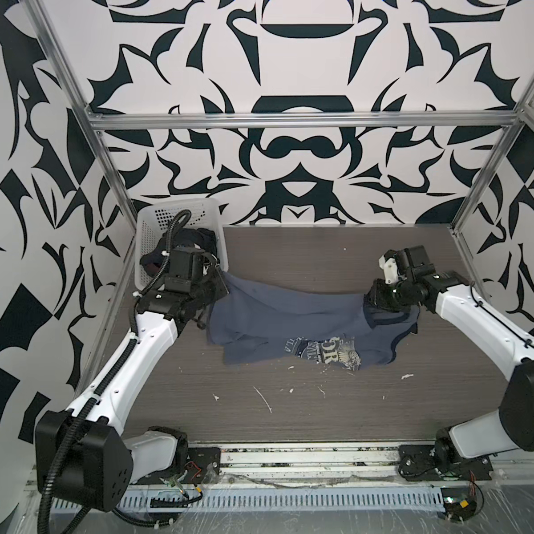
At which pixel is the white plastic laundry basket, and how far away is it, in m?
(152, 221), 1.170 m
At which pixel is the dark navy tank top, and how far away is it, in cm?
(204, 240), 106.5 cm
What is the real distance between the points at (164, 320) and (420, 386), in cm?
67.2
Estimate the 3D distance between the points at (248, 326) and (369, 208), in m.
0.64
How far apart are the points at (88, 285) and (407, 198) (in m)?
1.06
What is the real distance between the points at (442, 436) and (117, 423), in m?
0.61
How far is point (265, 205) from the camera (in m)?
1.22
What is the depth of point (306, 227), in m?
1.26
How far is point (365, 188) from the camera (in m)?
1.18
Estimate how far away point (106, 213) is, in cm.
108.3
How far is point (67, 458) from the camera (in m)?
0.37
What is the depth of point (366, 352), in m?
0.90
